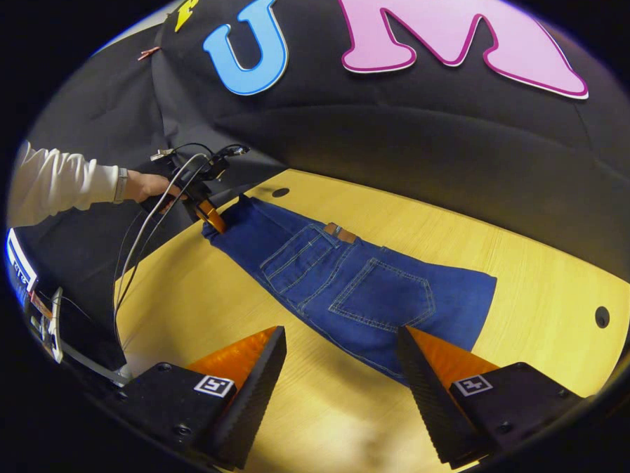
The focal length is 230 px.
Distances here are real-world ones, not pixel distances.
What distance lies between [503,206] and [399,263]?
24.1cm

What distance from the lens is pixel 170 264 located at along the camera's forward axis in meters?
0.503

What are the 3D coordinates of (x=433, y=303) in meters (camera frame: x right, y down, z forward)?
(0.157, 0.103, 0.258)

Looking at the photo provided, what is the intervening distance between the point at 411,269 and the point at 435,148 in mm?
236

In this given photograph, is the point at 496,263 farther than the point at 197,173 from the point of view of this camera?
No

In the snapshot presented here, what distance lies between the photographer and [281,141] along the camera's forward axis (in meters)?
0.636

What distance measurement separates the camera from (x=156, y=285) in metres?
0.453

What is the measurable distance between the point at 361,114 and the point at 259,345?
1.401ft

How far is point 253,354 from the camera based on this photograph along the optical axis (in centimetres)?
10.6

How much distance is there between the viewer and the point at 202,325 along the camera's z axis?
13.44 inches

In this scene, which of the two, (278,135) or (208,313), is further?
(278,135)

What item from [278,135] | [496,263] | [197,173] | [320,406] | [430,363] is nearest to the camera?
[430,363]

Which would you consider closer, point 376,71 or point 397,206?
point 376,71

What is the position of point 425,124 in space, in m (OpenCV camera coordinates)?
(0.173, -0.207, 0.289)

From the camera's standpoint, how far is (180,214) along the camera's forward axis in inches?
37.38

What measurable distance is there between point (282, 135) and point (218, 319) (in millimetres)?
566

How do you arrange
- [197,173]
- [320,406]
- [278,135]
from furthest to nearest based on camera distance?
[278,135], [197,173], [320,406]

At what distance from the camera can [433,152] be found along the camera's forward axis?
1.072 feet

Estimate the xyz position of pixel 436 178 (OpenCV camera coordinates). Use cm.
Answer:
(23.4, -12.8, 37.8)

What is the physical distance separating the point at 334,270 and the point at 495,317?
267 mm

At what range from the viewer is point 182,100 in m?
0.687

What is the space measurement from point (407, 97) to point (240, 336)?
501 mm

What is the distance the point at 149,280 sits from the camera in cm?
47.6
